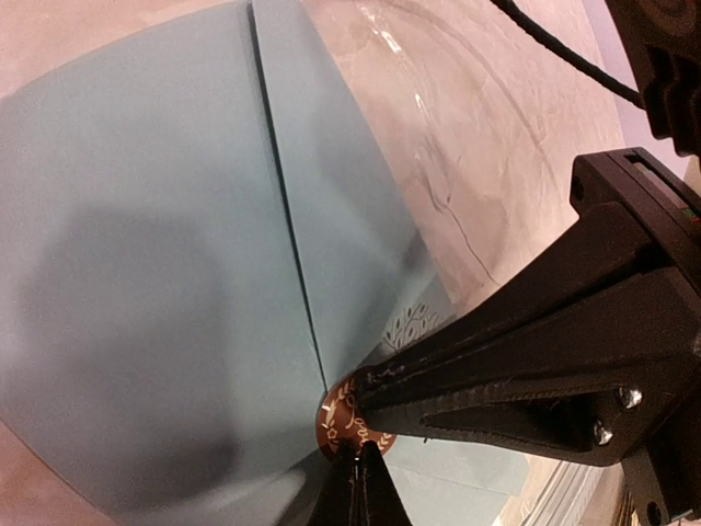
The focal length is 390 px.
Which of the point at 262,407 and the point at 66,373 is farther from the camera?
the point at 262,407

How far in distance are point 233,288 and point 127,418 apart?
0.035 meters

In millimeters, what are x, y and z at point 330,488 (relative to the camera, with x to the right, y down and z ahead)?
(-4, 46, 70)

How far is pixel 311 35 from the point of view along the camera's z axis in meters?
0.094

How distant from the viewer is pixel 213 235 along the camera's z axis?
7.6 centimetres

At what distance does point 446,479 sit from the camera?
0.125m

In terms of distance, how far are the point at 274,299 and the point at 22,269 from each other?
5.4 cm

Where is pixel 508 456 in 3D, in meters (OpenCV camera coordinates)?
(0.075, 0.092, 0.159)

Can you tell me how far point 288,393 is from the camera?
0.086 metres

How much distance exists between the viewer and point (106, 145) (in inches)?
2.44

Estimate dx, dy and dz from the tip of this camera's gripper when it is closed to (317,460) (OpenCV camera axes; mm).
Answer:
(-10, -1, -4)

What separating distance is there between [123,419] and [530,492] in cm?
22.3

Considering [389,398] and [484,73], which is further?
[484,73]

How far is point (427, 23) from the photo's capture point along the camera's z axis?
0.130 m

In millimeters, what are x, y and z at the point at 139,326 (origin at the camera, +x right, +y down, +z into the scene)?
(-40, 12, 66)

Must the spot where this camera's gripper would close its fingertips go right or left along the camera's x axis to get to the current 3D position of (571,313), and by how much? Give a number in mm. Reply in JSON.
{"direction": "right", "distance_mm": 41}

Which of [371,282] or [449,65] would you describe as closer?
[371,282]

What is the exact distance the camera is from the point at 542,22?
233mm

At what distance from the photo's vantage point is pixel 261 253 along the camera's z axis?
8.3cm

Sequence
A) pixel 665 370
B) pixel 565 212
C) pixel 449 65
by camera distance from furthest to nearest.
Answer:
pixel 565 212
pixel 449 65
pixel 665 370

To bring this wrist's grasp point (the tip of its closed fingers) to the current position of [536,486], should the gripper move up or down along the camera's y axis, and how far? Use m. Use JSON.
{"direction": "down", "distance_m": 0.085}

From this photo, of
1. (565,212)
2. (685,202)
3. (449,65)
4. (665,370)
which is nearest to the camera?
(665,370)

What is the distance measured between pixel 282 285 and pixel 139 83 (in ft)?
0.179

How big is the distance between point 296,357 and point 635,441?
3.34 inches

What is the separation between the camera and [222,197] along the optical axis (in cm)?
7.8

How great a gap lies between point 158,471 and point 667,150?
65.6cm

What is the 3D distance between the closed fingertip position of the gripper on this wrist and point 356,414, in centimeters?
1.2
